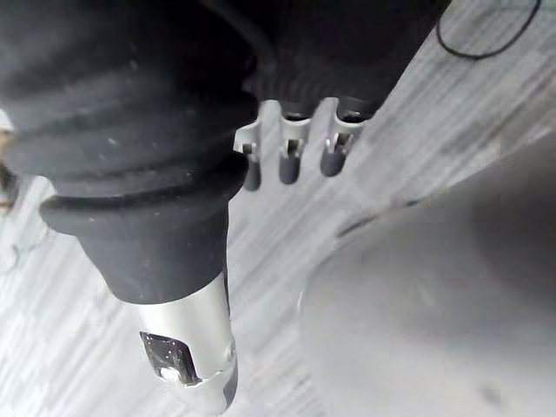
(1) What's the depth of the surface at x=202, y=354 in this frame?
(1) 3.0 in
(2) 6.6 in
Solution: 1
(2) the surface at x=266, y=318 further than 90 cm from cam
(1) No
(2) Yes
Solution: 1
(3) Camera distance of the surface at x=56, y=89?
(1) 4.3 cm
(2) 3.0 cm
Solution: 1
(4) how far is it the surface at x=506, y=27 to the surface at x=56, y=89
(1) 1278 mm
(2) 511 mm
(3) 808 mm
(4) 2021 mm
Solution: 3
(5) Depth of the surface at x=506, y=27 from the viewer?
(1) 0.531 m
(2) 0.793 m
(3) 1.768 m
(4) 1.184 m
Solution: 1
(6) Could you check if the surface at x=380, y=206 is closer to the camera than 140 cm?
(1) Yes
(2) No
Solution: 1
